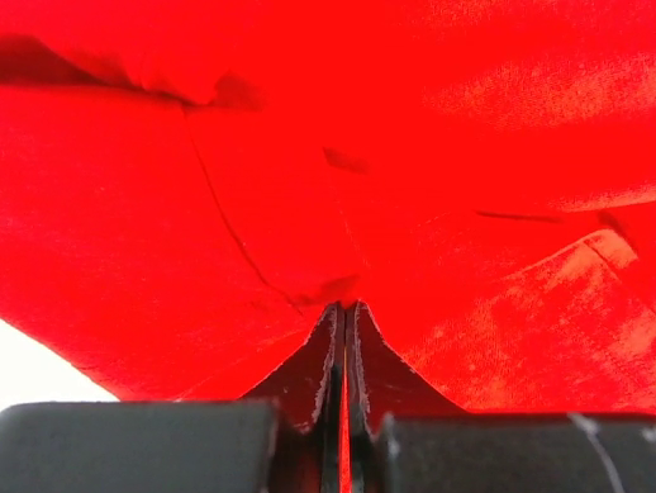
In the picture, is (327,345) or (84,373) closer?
(327,345)

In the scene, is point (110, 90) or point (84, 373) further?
point (84, 373)

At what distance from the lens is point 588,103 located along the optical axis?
0.379ft

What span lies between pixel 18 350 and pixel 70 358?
0.167 feet

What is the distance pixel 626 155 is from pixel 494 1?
0.051m

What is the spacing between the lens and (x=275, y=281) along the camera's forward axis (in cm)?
13.9

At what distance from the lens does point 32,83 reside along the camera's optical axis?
11.8cm

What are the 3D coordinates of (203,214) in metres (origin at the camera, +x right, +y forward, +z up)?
(-0.031, 0.127, 0.008)

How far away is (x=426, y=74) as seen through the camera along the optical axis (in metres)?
0.116

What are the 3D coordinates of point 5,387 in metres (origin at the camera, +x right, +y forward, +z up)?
(-0.129, 0.203, -0.056)

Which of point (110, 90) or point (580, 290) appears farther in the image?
point (580, 290)

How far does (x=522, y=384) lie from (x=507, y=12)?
12.2 cm

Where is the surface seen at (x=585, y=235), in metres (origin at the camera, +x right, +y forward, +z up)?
(0.074, 0.139, 0.003)

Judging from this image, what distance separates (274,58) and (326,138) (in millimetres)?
23

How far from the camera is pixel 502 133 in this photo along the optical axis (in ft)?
0.396

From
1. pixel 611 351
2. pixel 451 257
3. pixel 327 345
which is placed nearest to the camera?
pixel 327 345

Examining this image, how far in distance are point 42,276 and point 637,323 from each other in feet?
0.592

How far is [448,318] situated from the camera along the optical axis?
159mm

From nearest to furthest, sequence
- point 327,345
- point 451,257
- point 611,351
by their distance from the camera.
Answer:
point 327,345
point 451,257
point 611,351

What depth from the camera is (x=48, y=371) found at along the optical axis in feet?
0.647

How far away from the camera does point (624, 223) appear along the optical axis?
141mm

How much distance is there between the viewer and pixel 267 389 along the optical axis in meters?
0.085
